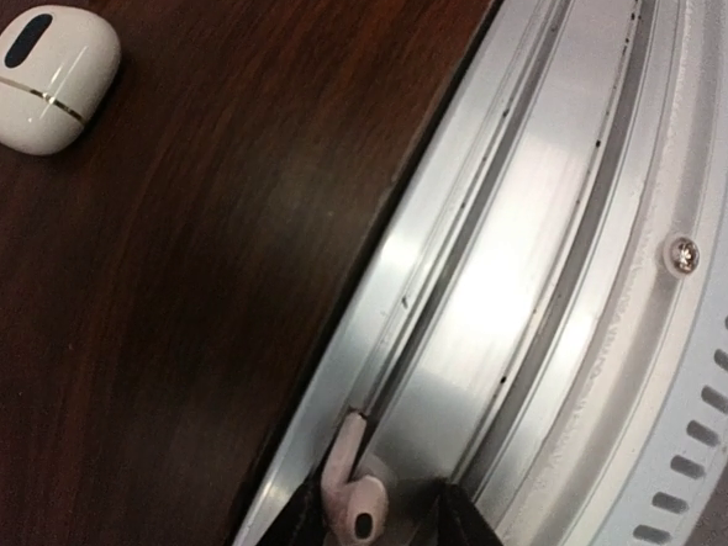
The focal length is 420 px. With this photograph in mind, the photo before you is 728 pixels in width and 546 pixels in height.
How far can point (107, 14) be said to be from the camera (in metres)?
0.105

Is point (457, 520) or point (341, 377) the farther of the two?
point (341, 377)

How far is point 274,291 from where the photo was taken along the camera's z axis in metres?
0.095

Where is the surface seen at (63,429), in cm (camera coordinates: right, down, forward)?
(-8.7, 4.4, 9.2)

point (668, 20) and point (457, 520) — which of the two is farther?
point (668, 20)

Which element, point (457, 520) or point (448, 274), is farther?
point (448, 274)

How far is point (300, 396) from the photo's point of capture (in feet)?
0.309

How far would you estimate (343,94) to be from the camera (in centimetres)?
10.0

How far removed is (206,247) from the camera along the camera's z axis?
0.317 feet

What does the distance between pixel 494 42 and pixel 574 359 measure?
0.088m

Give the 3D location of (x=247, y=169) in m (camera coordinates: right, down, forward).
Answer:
(-0.029, -0.026, 0.098)

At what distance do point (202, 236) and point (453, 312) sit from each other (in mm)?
63

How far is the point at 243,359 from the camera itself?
0.094m

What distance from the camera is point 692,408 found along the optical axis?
89 mm

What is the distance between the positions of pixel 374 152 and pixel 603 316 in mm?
70

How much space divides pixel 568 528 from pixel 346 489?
0.201ft

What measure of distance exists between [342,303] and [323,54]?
6.6cm

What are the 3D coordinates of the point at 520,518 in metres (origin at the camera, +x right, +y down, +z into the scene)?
(0.039, 0.062, 0.088)

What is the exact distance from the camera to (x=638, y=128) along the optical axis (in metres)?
0.097

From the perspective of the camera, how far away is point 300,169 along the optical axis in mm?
98

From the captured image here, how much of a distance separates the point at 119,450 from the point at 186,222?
0.210ft
